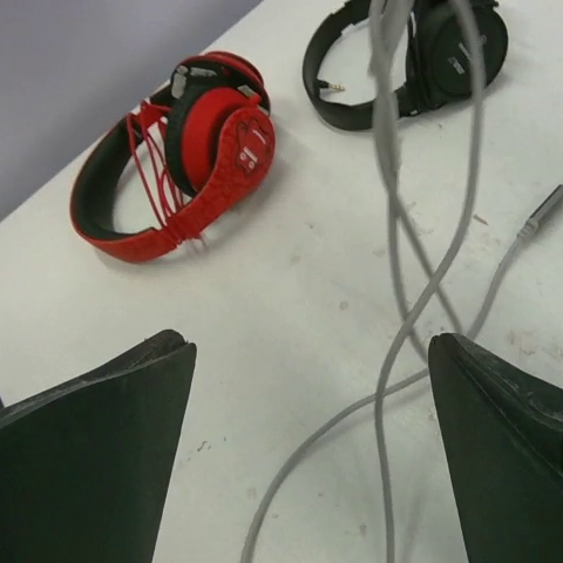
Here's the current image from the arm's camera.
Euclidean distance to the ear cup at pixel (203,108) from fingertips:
0.28 m.
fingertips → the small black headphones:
0.30 m.
